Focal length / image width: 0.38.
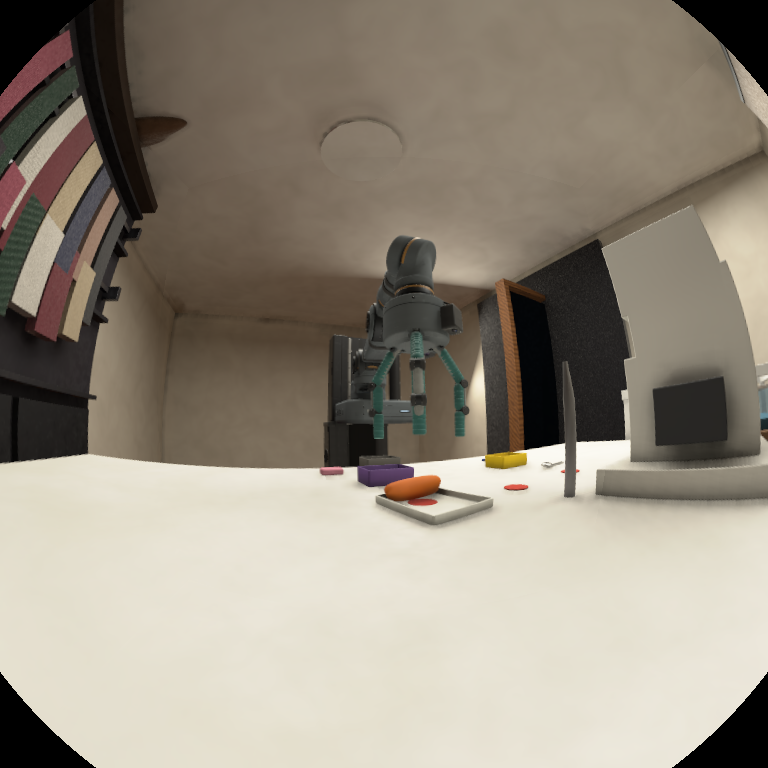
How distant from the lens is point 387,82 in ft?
3.304

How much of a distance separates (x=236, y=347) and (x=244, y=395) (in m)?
0.817

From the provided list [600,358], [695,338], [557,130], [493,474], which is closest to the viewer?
[695,338]

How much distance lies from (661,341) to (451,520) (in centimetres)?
35.7

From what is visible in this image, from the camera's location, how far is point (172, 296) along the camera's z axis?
3401 mm

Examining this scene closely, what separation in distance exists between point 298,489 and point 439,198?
245.3 cm

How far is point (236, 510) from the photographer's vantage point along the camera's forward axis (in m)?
0.289

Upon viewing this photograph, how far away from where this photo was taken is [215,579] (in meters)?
0.132

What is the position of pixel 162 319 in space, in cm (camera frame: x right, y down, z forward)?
(-337.5, -98.3, 343.3)

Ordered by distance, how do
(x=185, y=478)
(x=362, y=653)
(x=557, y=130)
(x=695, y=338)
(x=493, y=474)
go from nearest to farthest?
1. (x=362, y=653)
2. (x=695, y=338)
3. (x=185, y=478)
4. (x=493, y=474)
5. (x=557, y=130)

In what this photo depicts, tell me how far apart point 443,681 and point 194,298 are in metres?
4.758

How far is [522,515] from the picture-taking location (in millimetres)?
267

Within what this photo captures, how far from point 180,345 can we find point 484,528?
5.150m

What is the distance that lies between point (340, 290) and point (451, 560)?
3928 mm

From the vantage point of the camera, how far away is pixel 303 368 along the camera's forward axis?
4767 millimetres

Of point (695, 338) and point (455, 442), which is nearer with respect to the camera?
point (695, 338)

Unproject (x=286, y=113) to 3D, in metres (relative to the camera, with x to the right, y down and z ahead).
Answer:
(-0.610, -1.692, 1.171)

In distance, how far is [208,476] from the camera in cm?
47.1

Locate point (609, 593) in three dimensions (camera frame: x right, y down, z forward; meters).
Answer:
(0.125, 0.116, 0.094)

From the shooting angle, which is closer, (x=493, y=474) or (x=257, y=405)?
(x=493, y=474)

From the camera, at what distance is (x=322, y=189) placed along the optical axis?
193.8 centimetres

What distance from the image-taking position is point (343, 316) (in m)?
4.729

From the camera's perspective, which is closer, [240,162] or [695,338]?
[695,338]
